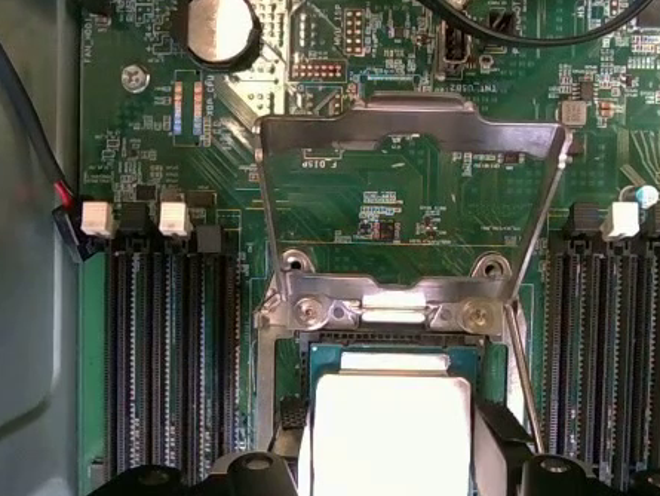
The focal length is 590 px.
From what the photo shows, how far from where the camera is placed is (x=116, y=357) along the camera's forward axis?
0.552ft

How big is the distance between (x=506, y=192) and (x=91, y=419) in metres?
0.136

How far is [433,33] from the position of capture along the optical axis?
0.164 meters

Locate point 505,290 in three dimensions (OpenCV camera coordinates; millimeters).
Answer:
(48, 12, 159)

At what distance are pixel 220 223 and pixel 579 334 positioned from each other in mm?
106

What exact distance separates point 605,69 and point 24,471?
190 mm

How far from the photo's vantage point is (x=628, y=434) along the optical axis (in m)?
0.159

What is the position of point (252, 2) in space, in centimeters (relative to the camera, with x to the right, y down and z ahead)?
(-2.2, -7.0, 16.7)

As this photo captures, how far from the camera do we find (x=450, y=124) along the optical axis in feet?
0.360

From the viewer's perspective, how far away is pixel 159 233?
159 mm

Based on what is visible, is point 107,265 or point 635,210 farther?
point 107,265

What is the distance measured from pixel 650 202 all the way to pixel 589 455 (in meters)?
0.072

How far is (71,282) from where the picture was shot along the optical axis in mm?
168

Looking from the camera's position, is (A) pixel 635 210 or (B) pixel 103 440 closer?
(A) pixel 635 210

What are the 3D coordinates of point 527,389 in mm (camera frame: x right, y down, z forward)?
(55, 39, 160)

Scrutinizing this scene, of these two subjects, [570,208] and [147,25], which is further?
[147,25]

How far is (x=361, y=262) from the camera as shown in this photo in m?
0.166

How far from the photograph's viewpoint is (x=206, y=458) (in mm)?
167

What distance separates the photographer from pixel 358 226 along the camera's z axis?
0.166 metres

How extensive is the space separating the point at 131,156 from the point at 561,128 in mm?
117

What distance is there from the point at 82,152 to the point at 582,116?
143mm
